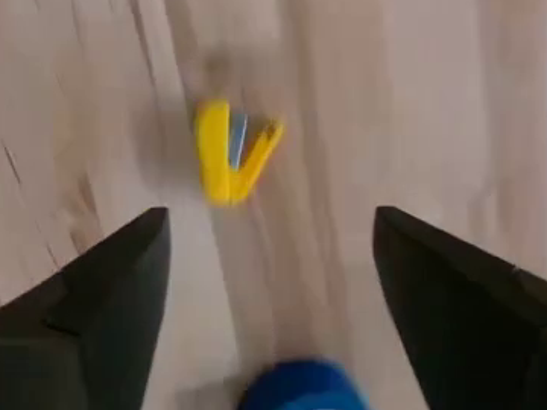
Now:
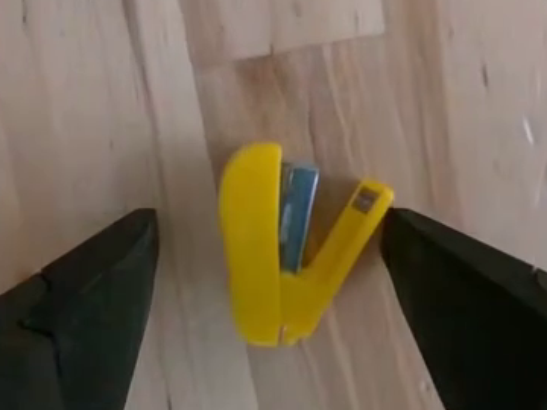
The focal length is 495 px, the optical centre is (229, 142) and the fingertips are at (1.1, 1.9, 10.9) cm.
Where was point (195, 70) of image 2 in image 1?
[177, 59]
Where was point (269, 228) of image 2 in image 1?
[223, 150]
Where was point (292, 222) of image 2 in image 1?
[234, 142]
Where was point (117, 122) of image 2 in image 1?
[133, 90]
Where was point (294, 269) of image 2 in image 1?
[235, 168]
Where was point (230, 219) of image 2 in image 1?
[202, 147]
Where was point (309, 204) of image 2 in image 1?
[242, 133]
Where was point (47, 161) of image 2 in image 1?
[93, 114]
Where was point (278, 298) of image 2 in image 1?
[228, 183]
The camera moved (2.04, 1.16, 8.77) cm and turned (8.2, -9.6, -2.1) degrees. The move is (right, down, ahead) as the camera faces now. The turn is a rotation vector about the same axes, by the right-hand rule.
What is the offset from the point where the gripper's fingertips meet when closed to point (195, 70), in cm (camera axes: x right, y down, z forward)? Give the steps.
Match in image 1: (177, 59)
Lens distortion: small
With the camera's turn undone = (177, 59) rotated by (-8.2, 9.6, 2.1) degrees = (262, 131)
Parallax in x = 262 - 195 = 67 px
Pixels from centre = 262 - 229 = 33 px
Depth = (focal length · move right - pixels from centre · move ahead) / parallax = (495 · 2.04 - 33 · 8.77) / 67 = (1009.8 - 289.41) / 67 = 720.39 / 67 = 10.8 cm
Right of the camera = (x - centre x) · depth / focal length = (195 - 229) · 10.8 / 495 = -0.7 cm
Down from the camera = (y - centre y) · depth / focal length = (70 - 142) · 10.8 / 495 = -1.6 cm
From the fingertips = (right, down, depth) - fingertips = (-0.7, -1.6, 10.8) - (1.1, 1.9, 10.9) = (-1.8, -3.5, -0.1) cm
If I closed now, would that point be between the fingertips? no
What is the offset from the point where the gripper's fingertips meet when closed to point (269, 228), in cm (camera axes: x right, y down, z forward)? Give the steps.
Match in image 1: (223, 150)
Lens distortion: small
With the camera's turn undone = (223, 150) rotated by (-8.2, 9.6, 2.1) degrees = (306, 224)
Parallax in x = 306 - 269 = 37 px
Pixels from centre = 306 - 229 = 77 px
Depth = (focal length · move right - pixels from centre · move ahead) / parallax = (495 · 2.04 - 77 · 8.77) / 37 = (1009.8 - 675.29) / 37 = 334.51 / 37 = 9.0 cm
Right of the camera = (x - centre x) · depth / focal length = (269 - 229) · 9.0 / 495 = 0.7 cm
Down from the camera = (y - centre y) · depth / focal length = (228 - 142) · 9.0 / 495 = 1.6 cm
From the fingertips = (right, down, depth) - fingertips = (0.7, 1.6, 9.0) - (1.1, 1.9, 10.9) = (-0.4, -0.3, -1.9) cm
If I closed now, would that point be between the fingertips? yes
